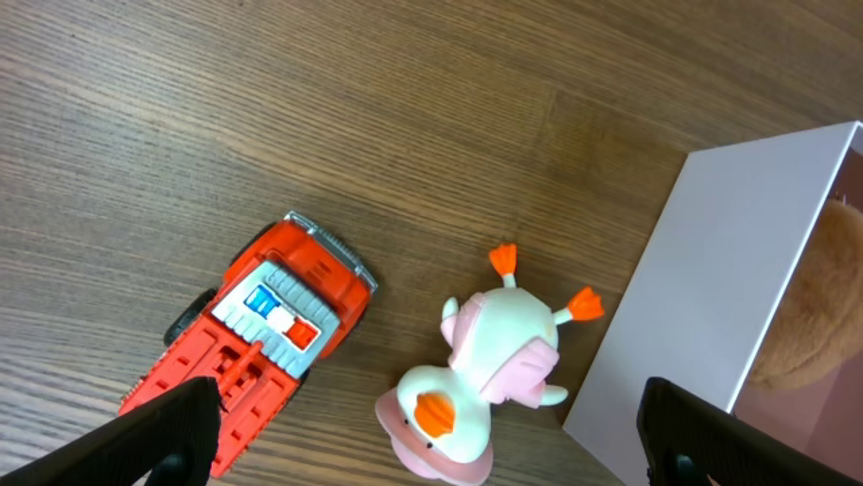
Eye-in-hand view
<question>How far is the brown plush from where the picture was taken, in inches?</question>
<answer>Approximately 8.2 inches.</answer>
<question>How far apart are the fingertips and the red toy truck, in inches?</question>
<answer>It measures 3.5 inches.</answer>
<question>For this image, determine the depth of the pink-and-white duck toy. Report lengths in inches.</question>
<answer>8.2 inches from the camera.</answer>
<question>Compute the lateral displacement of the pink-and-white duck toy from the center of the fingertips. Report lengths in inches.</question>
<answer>Best guess: 1.3 inches to the right.</answer>
